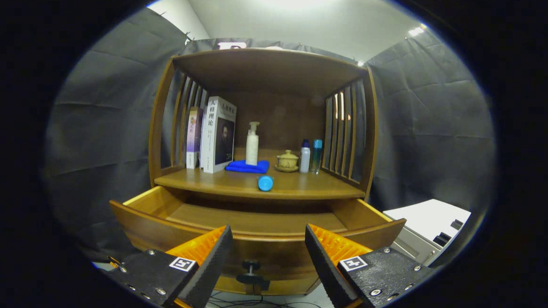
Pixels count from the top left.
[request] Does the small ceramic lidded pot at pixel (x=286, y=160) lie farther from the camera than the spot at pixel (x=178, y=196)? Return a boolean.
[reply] true
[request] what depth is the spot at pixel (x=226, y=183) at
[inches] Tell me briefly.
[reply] Maybe 14.0 in.
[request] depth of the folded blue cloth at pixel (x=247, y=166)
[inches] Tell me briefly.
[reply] 20.1 in, roughly.
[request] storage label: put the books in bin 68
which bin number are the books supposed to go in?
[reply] the label says they go in bin 68.
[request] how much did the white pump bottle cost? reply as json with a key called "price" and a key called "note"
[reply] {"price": null, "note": "can't tell the price from the photo"}
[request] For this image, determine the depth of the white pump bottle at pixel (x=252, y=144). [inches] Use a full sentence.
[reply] The white pump bottle at pixel (x=252, y=144) sits about 22.0 in away.
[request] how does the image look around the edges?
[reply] it's a fisheye-style view with the corners going black.
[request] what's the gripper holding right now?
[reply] nothing, it's empty
